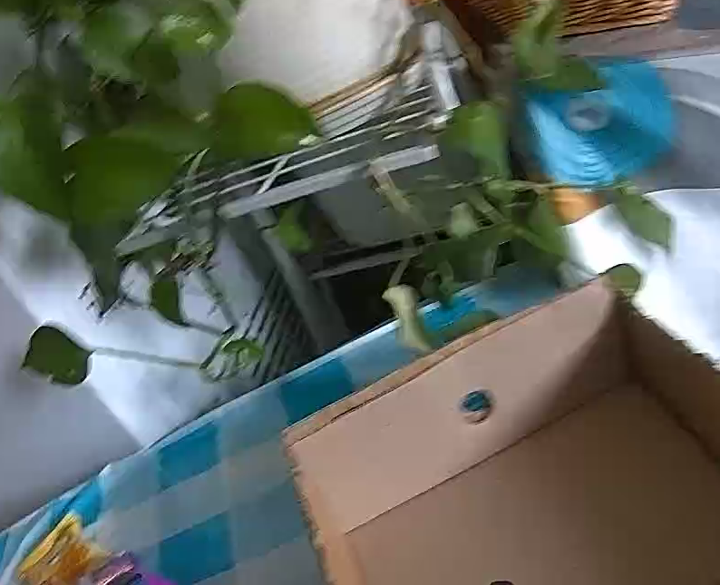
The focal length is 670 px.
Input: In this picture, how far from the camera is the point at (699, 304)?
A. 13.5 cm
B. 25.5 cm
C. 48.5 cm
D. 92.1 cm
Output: C.
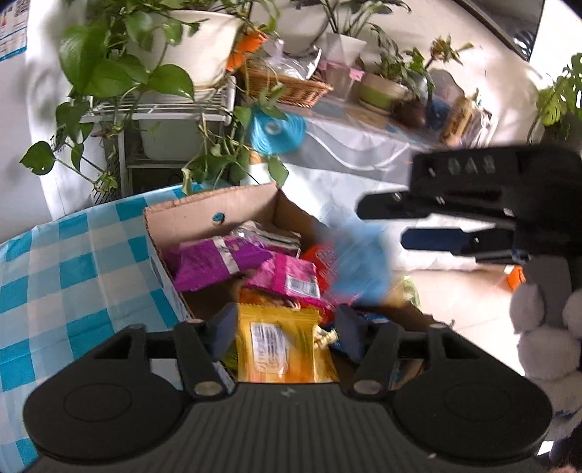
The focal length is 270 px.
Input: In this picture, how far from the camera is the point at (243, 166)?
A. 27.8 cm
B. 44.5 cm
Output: B.
